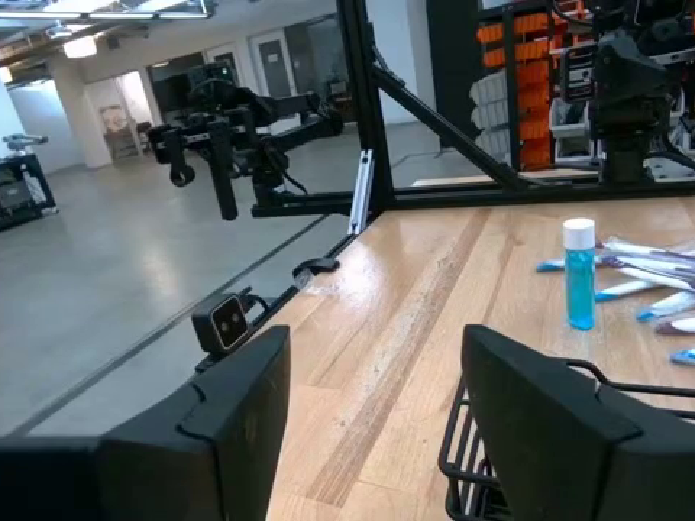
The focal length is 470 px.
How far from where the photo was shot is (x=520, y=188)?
71.3 cm

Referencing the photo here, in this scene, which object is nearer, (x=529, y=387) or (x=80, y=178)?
(x=529, y=387)

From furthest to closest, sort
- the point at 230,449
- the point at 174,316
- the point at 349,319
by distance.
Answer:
the point at 174,316 > the point at 349,319 > the point at 230,449

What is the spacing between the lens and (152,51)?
4.89 metres

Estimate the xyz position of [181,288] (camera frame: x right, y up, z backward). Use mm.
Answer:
(-1026, -175, -2848)

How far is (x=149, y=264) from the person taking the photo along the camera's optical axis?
339.3cm

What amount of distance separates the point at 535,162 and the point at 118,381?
2397 mm

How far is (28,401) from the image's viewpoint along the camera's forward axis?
6.694 feet

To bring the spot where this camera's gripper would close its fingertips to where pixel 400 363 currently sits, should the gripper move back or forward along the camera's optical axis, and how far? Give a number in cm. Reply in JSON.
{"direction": "forward", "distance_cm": 28.8}

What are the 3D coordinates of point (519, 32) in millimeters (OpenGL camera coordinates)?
(878, 1170, -2418)

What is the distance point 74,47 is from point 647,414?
234.17 inches

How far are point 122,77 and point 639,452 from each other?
19.192 feet

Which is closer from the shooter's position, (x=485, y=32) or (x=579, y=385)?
(x=579, y=385)

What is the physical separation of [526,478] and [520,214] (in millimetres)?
639

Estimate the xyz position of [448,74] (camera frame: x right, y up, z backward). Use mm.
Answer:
(900, 1672, -4226)

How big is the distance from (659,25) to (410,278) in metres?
0.36

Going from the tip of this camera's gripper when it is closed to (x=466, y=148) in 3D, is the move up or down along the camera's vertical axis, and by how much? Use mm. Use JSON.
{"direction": "up", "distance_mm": 188}

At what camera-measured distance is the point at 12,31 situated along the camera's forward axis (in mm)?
4568

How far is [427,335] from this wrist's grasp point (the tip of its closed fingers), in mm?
334

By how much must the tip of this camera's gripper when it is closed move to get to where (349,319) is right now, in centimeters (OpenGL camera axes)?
(-0.5, -4.2, -37.5)

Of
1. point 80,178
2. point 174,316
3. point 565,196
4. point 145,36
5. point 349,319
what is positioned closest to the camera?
point 349,319

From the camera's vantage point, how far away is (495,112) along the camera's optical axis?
8.666ft

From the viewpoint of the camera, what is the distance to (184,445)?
0.06 meters

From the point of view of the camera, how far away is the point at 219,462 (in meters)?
0.06

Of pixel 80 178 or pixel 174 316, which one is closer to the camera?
pixel 174 316

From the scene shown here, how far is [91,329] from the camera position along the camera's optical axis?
2585mm

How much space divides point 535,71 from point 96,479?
275.6 cm
